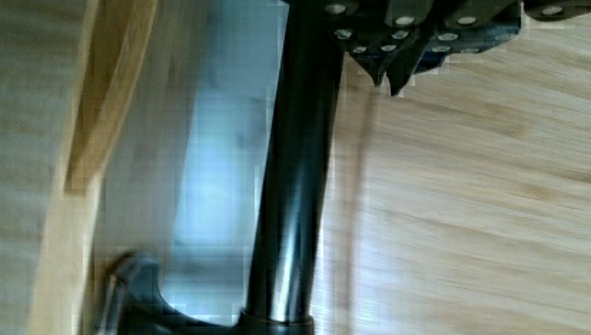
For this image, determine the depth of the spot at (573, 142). 227 mm
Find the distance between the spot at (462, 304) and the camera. 216 mm
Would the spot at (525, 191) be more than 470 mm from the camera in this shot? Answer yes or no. no
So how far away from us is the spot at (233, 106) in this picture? 226 mm
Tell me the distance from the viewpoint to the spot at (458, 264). 217 mm
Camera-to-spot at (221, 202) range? 222 mm
